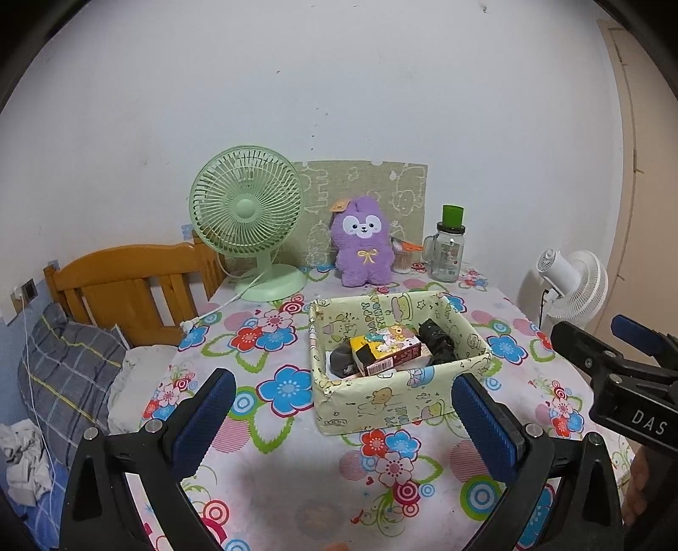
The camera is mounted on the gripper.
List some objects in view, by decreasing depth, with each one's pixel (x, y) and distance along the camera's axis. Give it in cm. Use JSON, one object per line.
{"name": "glass jar mug", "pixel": [442, 252], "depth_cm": 58.9}
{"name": "purple plush toy", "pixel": [360, 234], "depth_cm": 58.0}
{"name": "green electric fan", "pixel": [246, 201], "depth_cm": 40.1}
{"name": "yellow small carton", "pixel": [376, 352], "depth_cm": 28.9}

